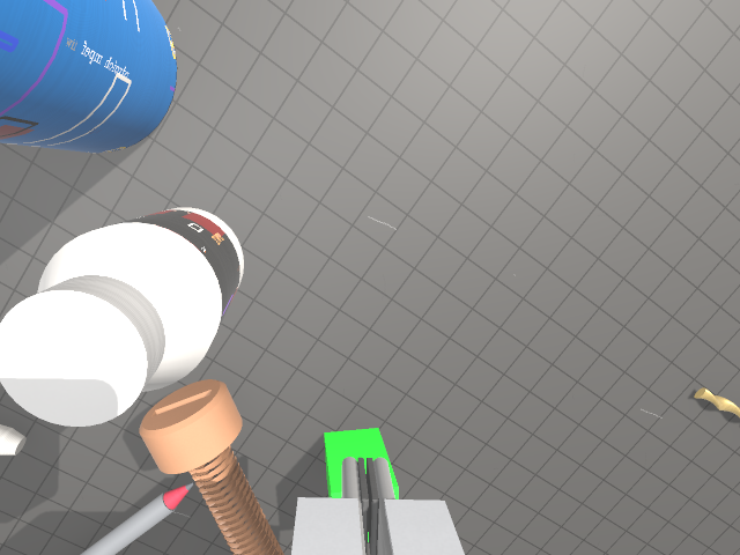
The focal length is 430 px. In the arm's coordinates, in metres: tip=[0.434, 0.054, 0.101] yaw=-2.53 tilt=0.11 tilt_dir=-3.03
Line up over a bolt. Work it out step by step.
Bolt: pixel (195, 441)
Where the gripper would land: (336, 361)
Gap right in the image ≈ -0.058 m
Gap up in the image ≈ -0.015 m
Image right, in the arm's axes = (cos(yaw), sin(yaw)) = (cos(-2.53), sin(-2.53)) = (-0.819, -0.574)
Image up, in the arm's axes = (-sin(yaw), cos(yaw)) = (0.574, -0.819)
Move = gap right × image right + gap up × image up = -0.058 × (-0.819, -0.574) + (-0.015) × (0.574, -0.819) = (0.039, 0.046) m
New position = tip + move = (0.434, 0.054) + (0.039, 0.046) = (0.473, 0.100) m
Distance to move = √(0.039² + 0.046²) = 0.060 m
Lined up before moving (within 0.02 m)? 0.060 ≥ 0.02, so no
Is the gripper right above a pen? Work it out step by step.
Pen: pixel (139, 523)
Where the gripper would land: (336, 361)
Gap right in the image ≈ -0.094 m
Gap up in the image ≈ -0.076 m
Image right, in the arm's axes = (cos(yaw), sin(yaw)) = (cos(-2.53), sin(-2.53)) = (-0.819, -0.574)
Image up, in the arm's axes = (-sin(yaw), cos(yaw)) = (0.574, -0.819)
Move = gap right × image right + gap up × image up = -0.094 × (-0.819, -0.574) + (-0.076) × (0.574, -0.819) = (0.033, 0.116) m
New position = tip + move = (0.434, 0.054) + (0.033, 0.116) = (0.467, 0.170) m
Distance to move = √(0.033² + 0.116²) = 0.121 m
Lined up (within 0.02 m)? 0.121 ≥ 0.02, so no
